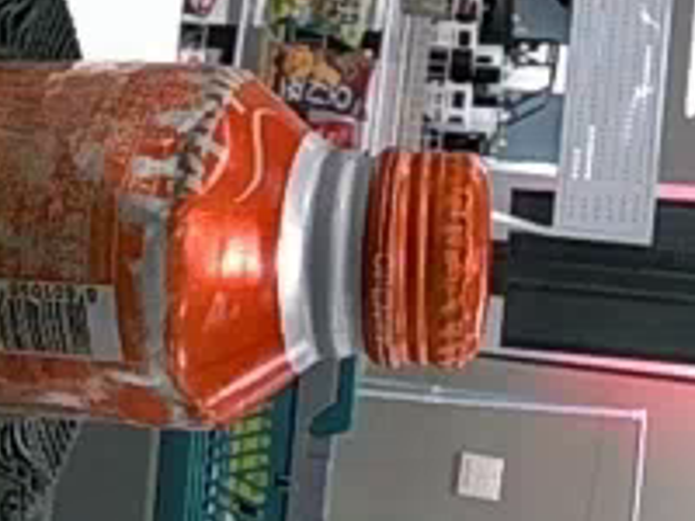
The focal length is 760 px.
**Estimate how far from the lens the point at (x=436, y=519) is.**
Estimated at 2.28 m.

**Is the point at (x=338, y=26) nearer the camera than the point at (x=502, y=446), or is it the reverse?**
The point at (x=338, y=26) is in front.

**quick q: the point at (x=300, y=435) under 0.9 m from the cam?**
Yes.

**Find which of the point at (x=512, y=338) and the point at (x=491, y=92) lies farther from the camera.**
The point at (x=491, y=92) is more distant.

**distance camera the point at (x=651, y=279)**
The point at (x=651, y=279) sits about 1.44 m away.

**Between the point at (x=502, y=446) and the point at (x=338, y=26), what's the distance?**
Estimated: 1.33 m.

